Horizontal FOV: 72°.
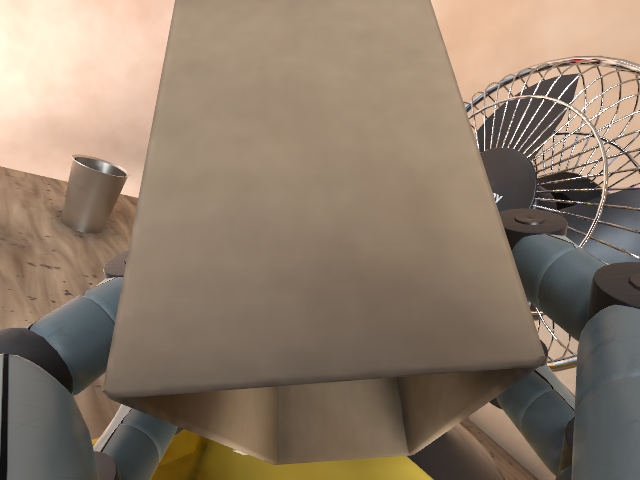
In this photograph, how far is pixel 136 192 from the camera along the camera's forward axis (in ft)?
3.463

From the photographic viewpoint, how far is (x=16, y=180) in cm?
68.3

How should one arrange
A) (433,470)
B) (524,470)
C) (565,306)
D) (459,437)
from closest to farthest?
(565,306) → (433,470) → (459,437) → (524,470)

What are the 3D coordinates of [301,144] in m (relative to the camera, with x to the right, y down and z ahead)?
(-0.003, -0.017, 0.080)

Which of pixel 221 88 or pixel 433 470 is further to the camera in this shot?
pixel 433 470

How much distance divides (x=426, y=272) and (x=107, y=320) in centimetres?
6.3

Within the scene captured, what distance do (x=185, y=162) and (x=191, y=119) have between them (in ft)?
0.035

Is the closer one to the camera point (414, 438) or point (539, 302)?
point (539, 302)

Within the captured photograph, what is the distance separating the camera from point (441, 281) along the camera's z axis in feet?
0.211

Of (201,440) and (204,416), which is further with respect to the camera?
(201,440)

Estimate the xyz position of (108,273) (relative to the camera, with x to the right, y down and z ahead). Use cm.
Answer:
(-4.7, 0.7, 9.8)

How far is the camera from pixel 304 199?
7.4 centimetres

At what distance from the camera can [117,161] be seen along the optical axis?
39.34 inches

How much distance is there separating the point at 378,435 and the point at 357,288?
14.7 centimetres

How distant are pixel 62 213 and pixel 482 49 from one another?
0.654 meters

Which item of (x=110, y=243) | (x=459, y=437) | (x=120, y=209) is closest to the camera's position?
(x=459, y=437)

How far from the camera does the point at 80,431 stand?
0.204 ft

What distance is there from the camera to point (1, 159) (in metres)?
0.869

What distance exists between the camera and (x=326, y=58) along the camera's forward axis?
9.1 centimetres

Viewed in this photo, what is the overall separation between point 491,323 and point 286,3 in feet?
0.278

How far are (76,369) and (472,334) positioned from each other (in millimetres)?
69

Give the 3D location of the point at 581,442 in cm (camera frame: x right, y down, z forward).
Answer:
(3.2, 2.5, 5.4)

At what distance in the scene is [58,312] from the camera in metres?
0.083
